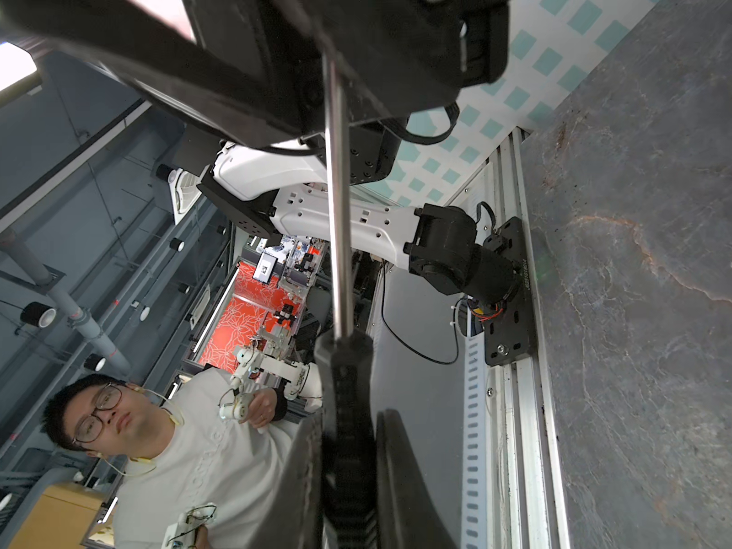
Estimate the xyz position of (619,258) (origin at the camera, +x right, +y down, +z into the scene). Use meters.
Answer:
(0.236, -0.014, 0.302)

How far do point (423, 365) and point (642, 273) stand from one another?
34.5 centimetres

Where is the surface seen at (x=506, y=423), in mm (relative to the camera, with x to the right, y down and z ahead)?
(152, 152, 351)

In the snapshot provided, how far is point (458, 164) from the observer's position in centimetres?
65.8

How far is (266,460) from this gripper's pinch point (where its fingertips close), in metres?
1.00

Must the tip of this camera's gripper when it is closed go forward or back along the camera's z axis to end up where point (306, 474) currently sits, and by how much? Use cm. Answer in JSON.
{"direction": "back", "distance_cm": 3.4}

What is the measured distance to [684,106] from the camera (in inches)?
11.81

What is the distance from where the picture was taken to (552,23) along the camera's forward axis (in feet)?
1.48

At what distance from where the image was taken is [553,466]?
28.8 cm

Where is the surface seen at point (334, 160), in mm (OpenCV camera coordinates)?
(-7, -23, 65)

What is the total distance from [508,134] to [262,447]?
101.0cm

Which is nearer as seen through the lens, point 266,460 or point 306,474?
point 306,474

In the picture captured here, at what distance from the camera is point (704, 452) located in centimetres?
20.7

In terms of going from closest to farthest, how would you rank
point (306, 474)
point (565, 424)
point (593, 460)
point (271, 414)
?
point (306, 474) < point (593, 460) < point (565, 424) < point (271, 414)

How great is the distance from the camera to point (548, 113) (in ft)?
1.78

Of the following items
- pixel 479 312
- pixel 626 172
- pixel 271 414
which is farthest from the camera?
pixel 271 414

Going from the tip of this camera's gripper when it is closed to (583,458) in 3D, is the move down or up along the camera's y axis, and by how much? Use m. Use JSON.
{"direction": "down", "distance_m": 0.092}

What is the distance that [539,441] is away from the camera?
0.31 metres

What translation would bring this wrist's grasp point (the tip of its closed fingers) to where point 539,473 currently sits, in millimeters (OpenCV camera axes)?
(164, 122, 201)

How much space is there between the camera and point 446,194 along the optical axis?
719 millimetres

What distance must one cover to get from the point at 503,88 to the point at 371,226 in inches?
14.62

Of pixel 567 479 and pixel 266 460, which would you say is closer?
pixel 567 479

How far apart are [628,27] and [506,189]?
23.6cm

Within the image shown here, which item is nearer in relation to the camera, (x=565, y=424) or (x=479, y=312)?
(x=565, y=424)

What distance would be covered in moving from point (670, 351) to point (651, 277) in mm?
60

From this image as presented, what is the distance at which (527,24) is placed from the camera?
459mm

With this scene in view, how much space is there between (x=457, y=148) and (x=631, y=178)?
35.6 cm
